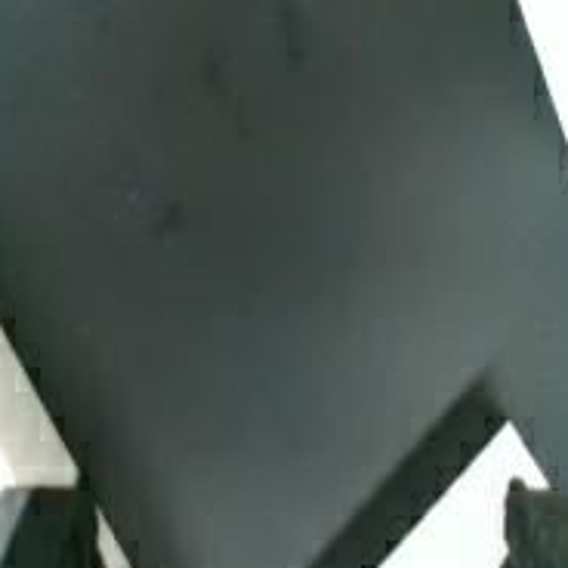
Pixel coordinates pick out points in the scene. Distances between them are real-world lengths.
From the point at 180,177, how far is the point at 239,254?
0.028m

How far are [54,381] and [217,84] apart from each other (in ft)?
0.310

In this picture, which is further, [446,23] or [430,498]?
[430,498]

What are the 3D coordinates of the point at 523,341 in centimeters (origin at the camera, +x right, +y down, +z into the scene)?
(9.9, 1.3, 20.7)

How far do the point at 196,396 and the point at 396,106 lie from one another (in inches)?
4.04

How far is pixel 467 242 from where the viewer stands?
19.7 cm

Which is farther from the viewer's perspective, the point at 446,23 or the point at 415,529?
the point at 415,529

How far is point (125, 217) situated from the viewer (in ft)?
0.609

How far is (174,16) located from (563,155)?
152mm

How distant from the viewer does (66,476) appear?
192 millimetres

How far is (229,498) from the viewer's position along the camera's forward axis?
0.687 ft

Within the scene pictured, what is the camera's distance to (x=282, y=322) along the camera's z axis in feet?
0.648

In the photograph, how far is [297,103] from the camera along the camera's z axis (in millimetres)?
183

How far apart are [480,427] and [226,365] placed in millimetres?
109

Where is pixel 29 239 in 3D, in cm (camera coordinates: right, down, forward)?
(-9.8, -1.0, 18.4)

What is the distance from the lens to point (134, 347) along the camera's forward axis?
19.5 cm

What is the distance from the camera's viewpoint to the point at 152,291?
0.628 feet

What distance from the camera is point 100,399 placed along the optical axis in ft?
0.648

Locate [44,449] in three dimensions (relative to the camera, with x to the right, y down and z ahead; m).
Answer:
(-0.092, 0.036, 0.186)
